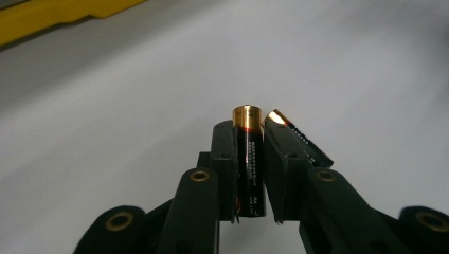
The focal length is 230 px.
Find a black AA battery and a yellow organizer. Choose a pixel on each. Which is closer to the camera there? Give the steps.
Black AA battery: at (247, 113), depth ≈ 10.9 cm
Yellow organizer: at (29, 17), depth ≈ 16.3 cm
Compare the depths: 10.9 < 16.3
Closer to the camera: black AA battery
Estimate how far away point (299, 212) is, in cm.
7.8
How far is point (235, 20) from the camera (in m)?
0.21
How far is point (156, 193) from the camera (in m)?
0.13
